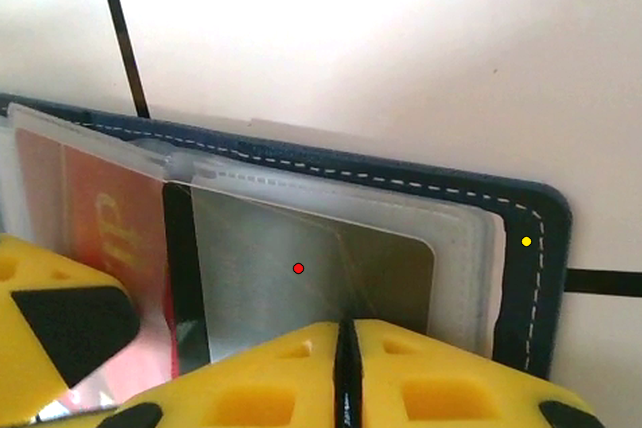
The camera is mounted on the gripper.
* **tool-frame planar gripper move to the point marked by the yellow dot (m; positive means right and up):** (0.026, 0.025)
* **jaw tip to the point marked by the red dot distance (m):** 0.017
